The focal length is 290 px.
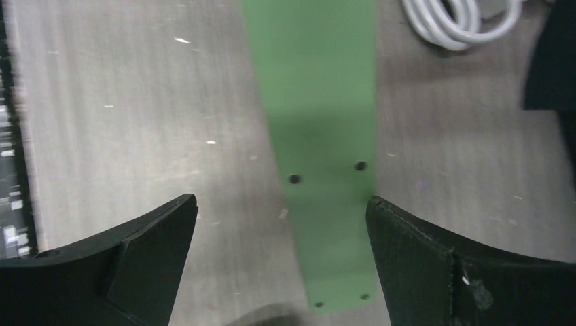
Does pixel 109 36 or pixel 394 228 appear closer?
pixel 394 228

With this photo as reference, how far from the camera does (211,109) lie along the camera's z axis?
22.0 centimetres

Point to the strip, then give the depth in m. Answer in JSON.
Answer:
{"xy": [319, 136], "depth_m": 0.128}

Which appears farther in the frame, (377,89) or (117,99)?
(377,89)

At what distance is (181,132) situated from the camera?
218mm

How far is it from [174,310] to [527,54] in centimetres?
35.6

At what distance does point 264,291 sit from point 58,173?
0.573 ft

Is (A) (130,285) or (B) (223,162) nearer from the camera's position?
(A) (130,285)

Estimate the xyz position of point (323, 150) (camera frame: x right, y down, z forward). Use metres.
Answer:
(0.018, -0.007, 0.132)

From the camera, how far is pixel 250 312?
226mm

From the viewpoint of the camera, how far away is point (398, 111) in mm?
236

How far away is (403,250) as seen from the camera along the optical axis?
0.334 ft

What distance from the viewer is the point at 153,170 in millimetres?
217

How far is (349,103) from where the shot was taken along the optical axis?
122 mm

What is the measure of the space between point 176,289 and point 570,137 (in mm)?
325

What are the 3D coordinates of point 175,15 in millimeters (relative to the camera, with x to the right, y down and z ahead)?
(-81, -112, 217)

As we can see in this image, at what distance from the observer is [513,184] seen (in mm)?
248

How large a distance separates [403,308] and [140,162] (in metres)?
0.194
